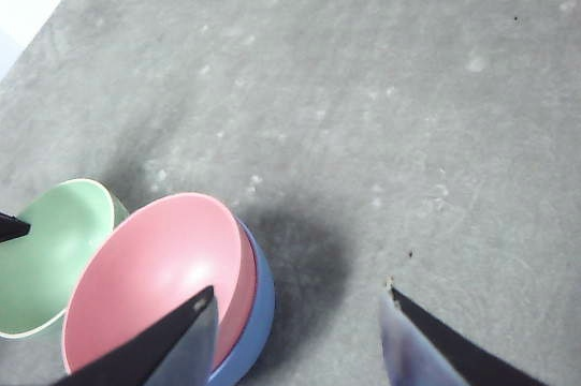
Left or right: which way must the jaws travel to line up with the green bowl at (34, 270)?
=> left
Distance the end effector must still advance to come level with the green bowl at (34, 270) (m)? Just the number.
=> 0.300
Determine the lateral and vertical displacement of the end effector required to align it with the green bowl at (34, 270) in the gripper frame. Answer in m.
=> 0.255 to the left and 0.157 down
